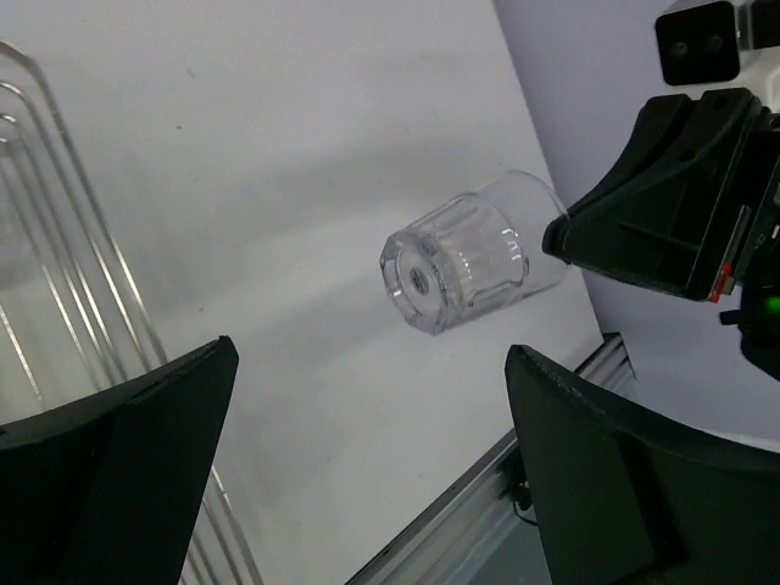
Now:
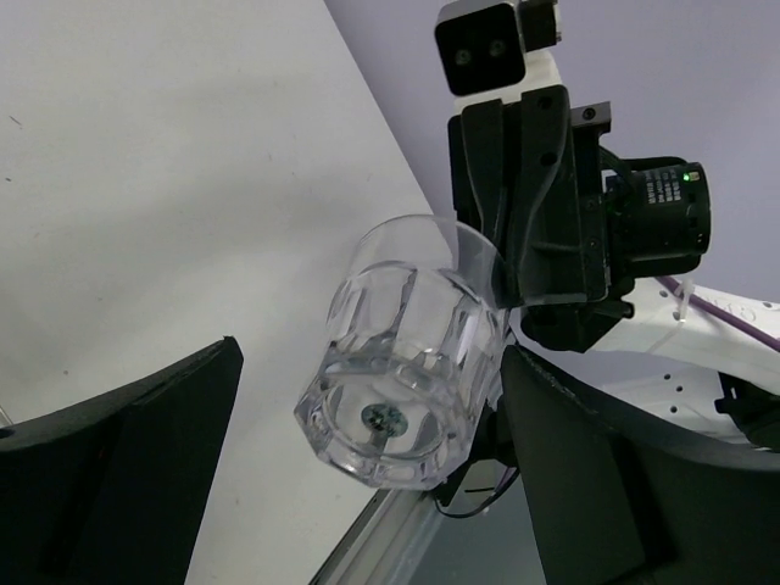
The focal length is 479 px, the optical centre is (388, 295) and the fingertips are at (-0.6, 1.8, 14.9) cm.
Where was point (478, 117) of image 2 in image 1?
[653, 109]
